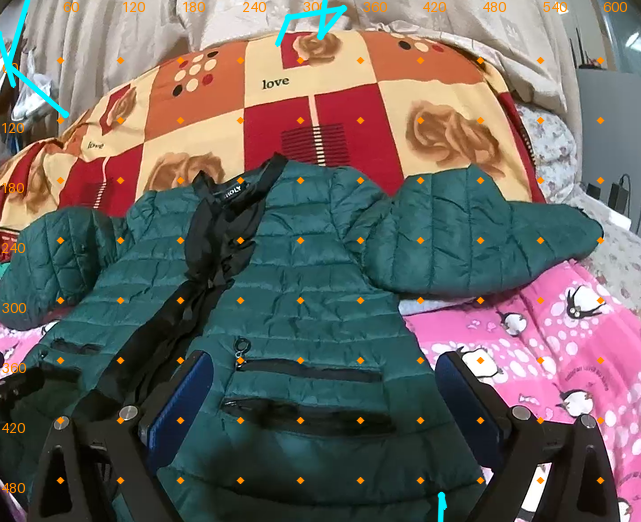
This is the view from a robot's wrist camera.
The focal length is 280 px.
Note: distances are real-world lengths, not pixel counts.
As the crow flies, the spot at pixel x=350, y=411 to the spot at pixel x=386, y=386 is 4 centimeters.
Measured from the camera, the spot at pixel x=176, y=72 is 50 centimeters away.
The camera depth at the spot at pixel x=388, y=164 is 44 centimeters.
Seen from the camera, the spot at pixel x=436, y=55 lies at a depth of 44 centimeters.
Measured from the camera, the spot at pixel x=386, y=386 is 18 centimeters away.
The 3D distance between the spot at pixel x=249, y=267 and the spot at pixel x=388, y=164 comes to 28 centimeters.
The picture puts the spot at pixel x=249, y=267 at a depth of 35 centimeters.
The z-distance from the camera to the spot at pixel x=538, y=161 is 44 centimeters.
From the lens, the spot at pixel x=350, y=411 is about 16 centimeters away.
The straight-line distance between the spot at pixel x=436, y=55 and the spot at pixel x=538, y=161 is 32 centimeters.
